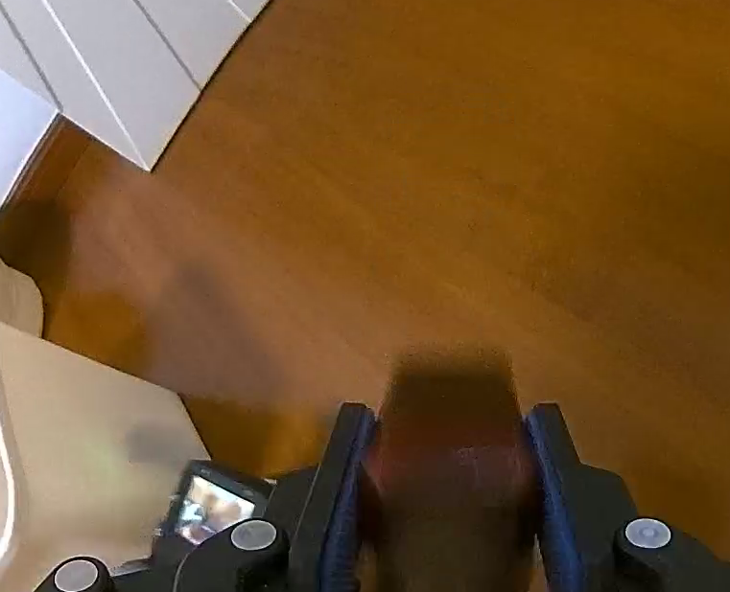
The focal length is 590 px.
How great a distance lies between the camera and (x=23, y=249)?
0.928 meters

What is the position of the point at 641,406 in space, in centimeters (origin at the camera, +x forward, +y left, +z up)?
(37.9, -19.1, -8.0)

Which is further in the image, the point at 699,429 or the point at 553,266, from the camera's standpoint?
the point at 553,266

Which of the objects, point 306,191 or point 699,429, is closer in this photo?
point 699,429

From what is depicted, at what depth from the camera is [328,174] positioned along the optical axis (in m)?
0.599

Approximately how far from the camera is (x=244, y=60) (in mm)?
756

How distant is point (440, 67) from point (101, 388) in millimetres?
453

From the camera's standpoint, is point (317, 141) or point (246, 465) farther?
point (317, 141)

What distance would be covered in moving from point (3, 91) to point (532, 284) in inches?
33.79

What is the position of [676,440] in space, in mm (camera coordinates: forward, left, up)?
(359, -210, -102)

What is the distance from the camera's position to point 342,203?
576 millimetres

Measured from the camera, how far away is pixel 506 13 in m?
0.557

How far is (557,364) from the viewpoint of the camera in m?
0.420

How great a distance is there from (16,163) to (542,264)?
34.29 inches

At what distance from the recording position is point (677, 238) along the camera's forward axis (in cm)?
40.1

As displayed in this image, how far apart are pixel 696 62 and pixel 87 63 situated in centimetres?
67.3

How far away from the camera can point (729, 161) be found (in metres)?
0.395

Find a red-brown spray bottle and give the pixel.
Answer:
(454, 462)
